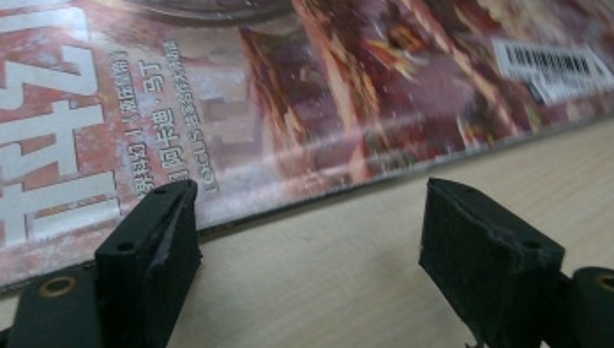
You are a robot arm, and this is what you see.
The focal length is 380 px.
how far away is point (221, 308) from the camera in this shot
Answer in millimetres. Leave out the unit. 100
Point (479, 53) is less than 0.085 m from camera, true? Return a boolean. False
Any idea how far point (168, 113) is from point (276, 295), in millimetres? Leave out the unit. 68
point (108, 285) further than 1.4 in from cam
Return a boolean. True
